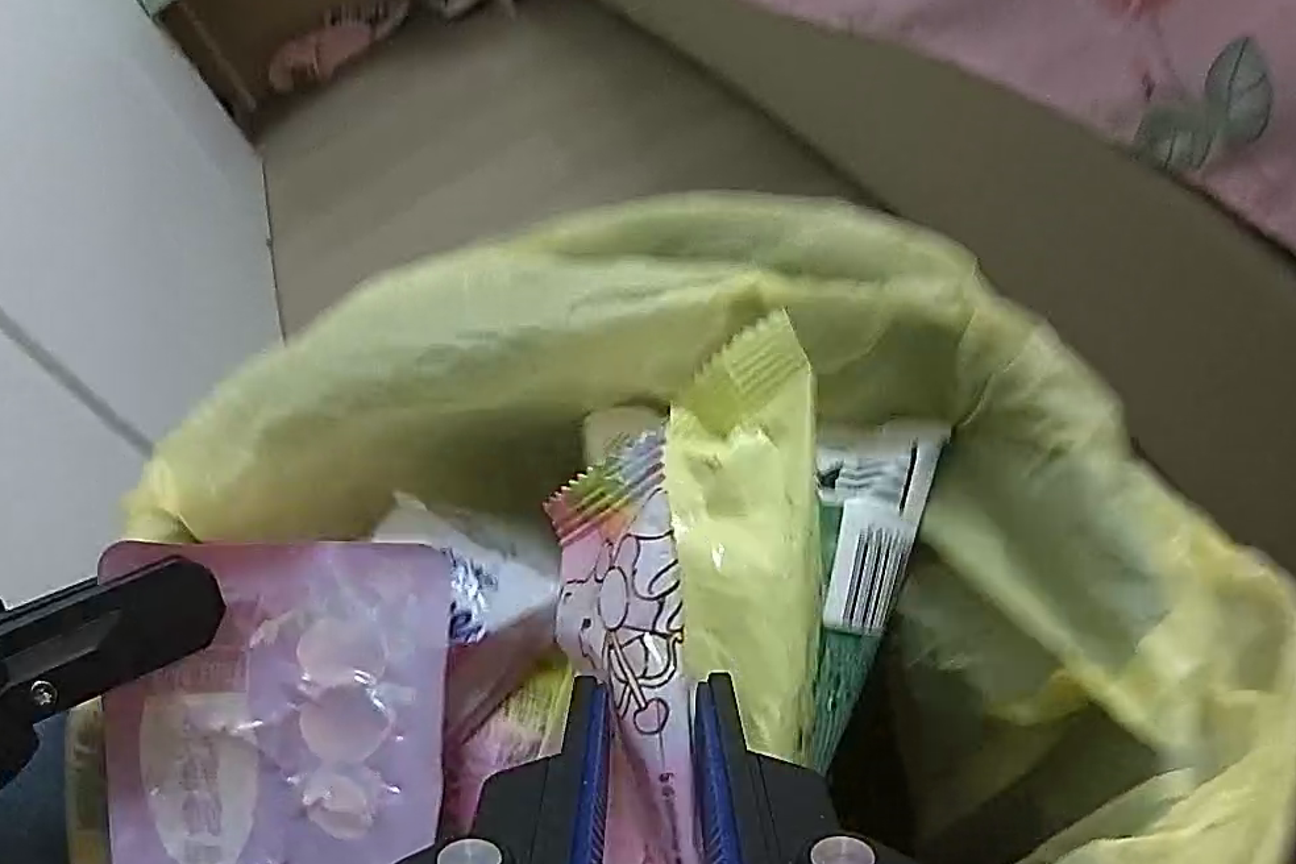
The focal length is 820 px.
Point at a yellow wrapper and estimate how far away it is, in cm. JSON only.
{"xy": [744, 420], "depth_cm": 13.9}
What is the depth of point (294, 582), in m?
0.15
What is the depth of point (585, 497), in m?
0.15
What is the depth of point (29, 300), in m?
0.45
